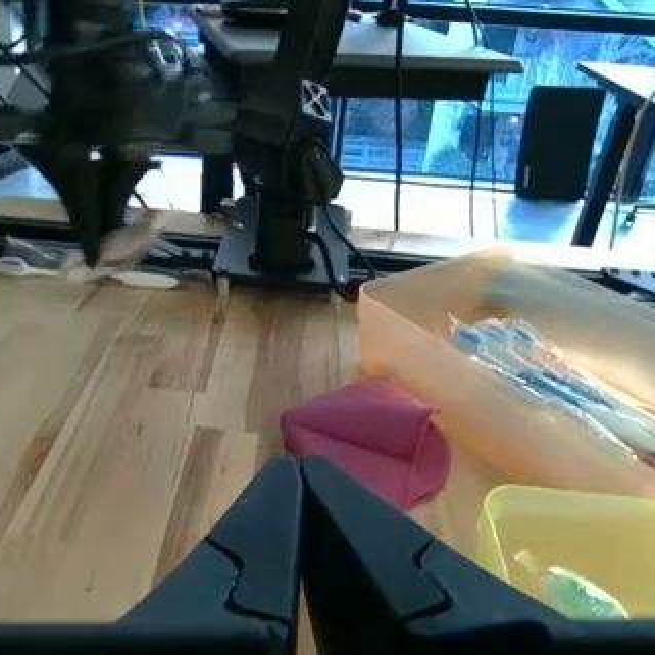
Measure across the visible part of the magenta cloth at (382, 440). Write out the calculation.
True span ≈ 10.3 cm
Opposite edges: (306, 402), (448, 473)
Apparent span = √((448 - 306)² + (473 - 402)²) = 159 px
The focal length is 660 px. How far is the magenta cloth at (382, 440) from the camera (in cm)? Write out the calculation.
Distance from the camera = focal length × true span / apparent span = 660 × 10.3 / 159 = 42.8 cm
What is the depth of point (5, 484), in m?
0.396
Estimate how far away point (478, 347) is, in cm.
51.8
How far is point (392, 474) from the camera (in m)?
0.409
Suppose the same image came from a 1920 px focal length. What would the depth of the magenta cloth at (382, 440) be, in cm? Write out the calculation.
Distance from the camera = focal length × true span / apparent span = 1920 × 10.3 / 159 = 124.4 cm
